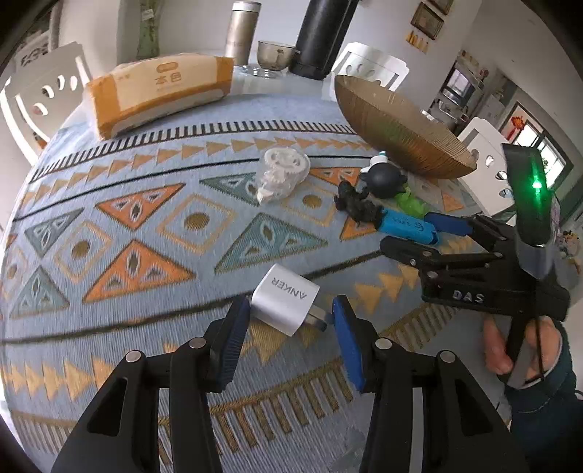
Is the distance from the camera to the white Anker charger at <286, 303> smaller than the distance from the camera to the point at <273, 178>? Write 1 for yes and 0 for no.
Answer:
1
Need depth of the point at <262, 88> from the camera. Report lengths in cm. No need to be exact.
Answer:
34 cm or so.
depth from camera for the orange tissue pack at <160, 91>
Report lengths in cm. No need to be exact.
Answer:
Maybe 18 cm.
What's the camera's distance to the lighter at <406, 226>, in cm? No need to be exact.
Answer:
Looks like 19 cm.
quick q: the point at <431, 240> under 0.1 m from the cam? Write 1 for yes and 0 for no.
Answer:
0
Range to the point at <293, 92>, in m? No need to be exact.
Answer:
It's roughly 0.36 m from the lens.
